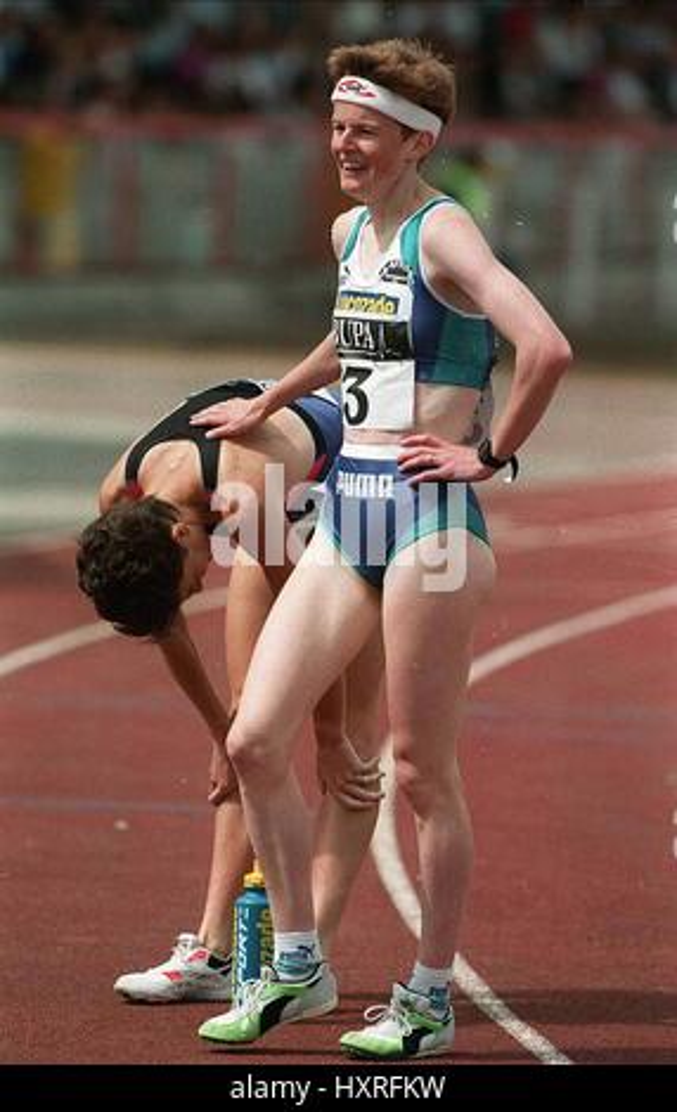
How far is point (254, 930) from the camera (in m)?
15.422
